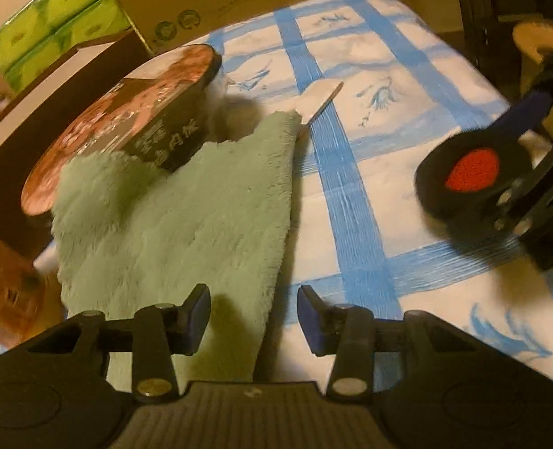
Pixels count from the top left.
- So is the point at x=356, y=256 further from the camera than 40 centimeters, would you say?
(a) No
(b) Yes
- (a) No
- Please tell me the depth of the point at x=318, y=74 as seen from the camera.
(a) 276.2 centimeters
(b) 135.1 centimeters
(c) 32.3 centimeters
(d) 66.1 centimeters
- (c) 32.3 centimeters
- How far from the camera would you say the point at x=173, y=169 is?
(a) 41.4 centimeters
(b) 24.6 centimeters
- (b) 24.6 centimeters
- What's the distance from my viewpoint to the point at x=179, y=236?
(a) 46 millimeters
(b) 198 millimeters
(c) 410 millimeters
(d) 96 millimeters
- (b) 198 millimeters
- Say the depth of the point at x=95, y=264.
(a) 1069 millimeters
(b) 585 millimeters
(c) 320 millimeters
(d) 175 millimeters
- (d) 175 millimeters
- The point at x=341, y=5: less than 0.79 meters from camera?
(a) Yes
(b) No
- (a) Yes
